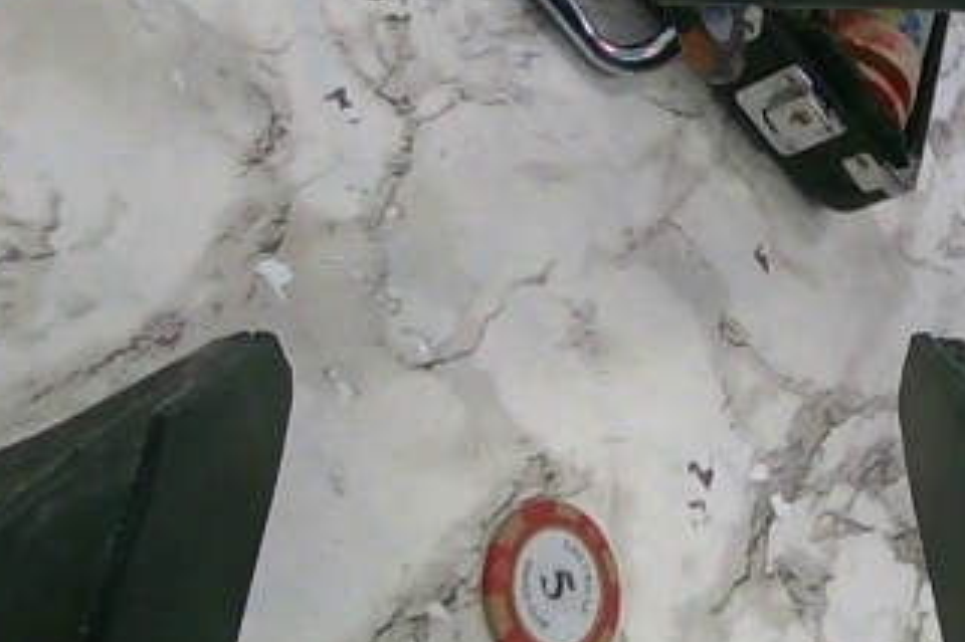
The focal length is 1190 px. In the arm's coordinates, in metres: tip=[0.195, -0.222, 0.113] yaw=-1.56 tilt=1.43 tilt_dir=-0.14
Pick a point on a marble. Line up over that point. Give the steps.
Marble: at (85, 58)
Going straight down, the gripper lands at: (192, 512)
Offset right in the picture ≈ -0.038 m
Offset up in the picture ≈ 0.078 m
Picture right, in the arm's axes = (cos(yaw), sin(yaw)) = (cos(-1.56), sin(-1.56)) = (0.011, -1.000)
Picture up, in the arm's axes = (-sin(yaw), cos(yaw)) = (1.000, 0.011)
Move = offset right × picture right + offset up × picture up = -0.038 × (0.011, -1.000) + 0.078 × (1.000, 0.011) = (0.078, 0.039) m
New position = tip + move = (0.195, -0.222) + (0.078, 0.039) = (0.273, -0.183) m
Distance to move = √(0.078² + 0.039²) = 0.087 m
Lined up already (within 0.02 m)? 0.087 ≥ 0.02, so no
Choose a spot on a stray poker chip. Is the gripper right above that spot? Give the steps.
Stray poker chip: at (550, 586)
Going straight down, the gripper lands at: (192, 512)
Offset right in the picture ≈ 0.085 m
Offset up in the picture ≈ -0.002 m
Picture right, in the arm's axes = (cos(yaw), sin(yaw)) = (cos(-1.56), sin(-1.56)) = (0.011, -1.000)
Picture up, in the arm's axes = (-sin(yaw), cos(yaw)) = (1.000, 0.011)
Move = offset right × picture right + offset up × picture up = 0.085 × (0.011, -1.000) + (-0.002) × (1.000, 0.011) = (-0.001, -0.085) m
New position = tip + move = (0.195, -0.222) + (-0.001, -0.085) = (0.194, -0.307) m
Distance to move = √((-0.001)² + (-0.085)²) = 0.085 m
Lined up (within 0.02 m)? 0.085 ≥ 0.02, so no
